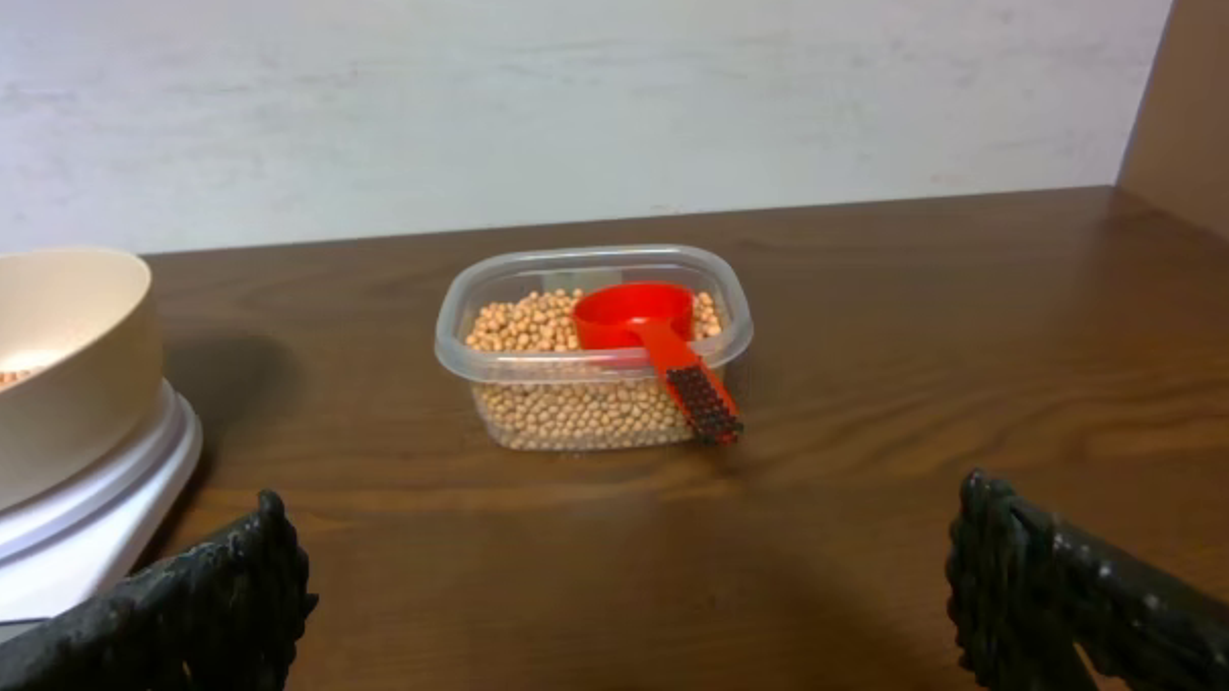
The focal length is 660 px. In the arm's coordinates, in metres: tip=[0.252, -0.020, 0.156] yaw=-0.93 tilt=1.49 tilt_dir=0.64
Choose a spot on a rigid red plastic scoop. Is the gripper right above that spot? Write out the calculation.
Rigid red plastic scoop: pixel (655, 326)
Going straight down, the gripper lands: below the picture
Offset right in the picture: about 0.016 m
Offset up in the picture: about 0.210 m
Picture right, in the arm's axes = (cos(yaw), sin(yaw)) = (cos(-0.93), sin(-0.93)) = (0.598, -0.802)
Picture up, in the arm's axes = (-sin(yaw), cos(yaw)) = (0.802, 0.598)
Move = offset right * picture right + offset up * picture up = 0.016 * (0.598, -0.802) + 0.210 * (0.802, 0.598) = (0.178, 0.113) m
Goal = tip + move = (0.252, -0.020) + (0.178, 0.113) = (0.430, 0.093) m
Distance to move = sqrt(0.178^2 + 0.113^2) = 0.211 m
Lined up (within 0.02 m)? 0.211 >= 0.02, so no
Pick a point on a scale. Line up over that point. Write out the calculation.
Scale: pixel (55, 547)
Going straight down, the gripper lands: below the picture
Offset right in the picture: about -0.249 m
Offset up in the picture: about 0.132 m
Picture right, in the arm's axes = (cos(yaw), sin(yaw)) = (cos(-0.93), sin(-0.93)) = (0.598, -0.802)
Picture up, in the arm's axes = (-sin(yaw), cos(yaw)) = (0.802, 0.598)
Move = offset right * picture right + offset up * picture up = -0.249 * (0.598, -0.802) + 0.132 * (0.802, 0.598) = (-0.043, 0.279) m
Goal = tip + move = (0.252, -0.020) + (-0.043, 0.279) = (0.209, 0.259) m
Distance to move = sqrt((-0.043)^2 + 0.279^2) = 0.282 m
Already lined up (within 0.02 m)? 0.282 >= 0.02, so no
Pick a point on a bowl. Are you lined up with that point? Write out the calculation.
Bowl: pixel (59, 301)
Going straight down, the gripper lands: below the picture
Offset right in the picture: about -0.307 m
Offset up in the picture: about 0.249 m
Picture right, in the arm's axes = (cos(yaw), sin(yaw)) = (cos(-0.93), sin(-0.93)) = (0.598, -0.802)
Picture up, in the arm's axes = (-sin(yaw), cos(yaw)) = (0.802, 0.598)
Move = offset right * picture right + offset up * picture up = -0.307 * (0.598, -0.802) + 0.249 * (0.802, 0.598) = (0.016, 0.395) m
Goal = tip + move = (0.252, -0.020) + (0.016, 0.395) = (0.268, 0.375) m
Distance to move = sqrt(0.016^2 + 0.395^2) = 0.395 m
Lined up (within 0.02 m)? 0.395 >= 0.02, so no
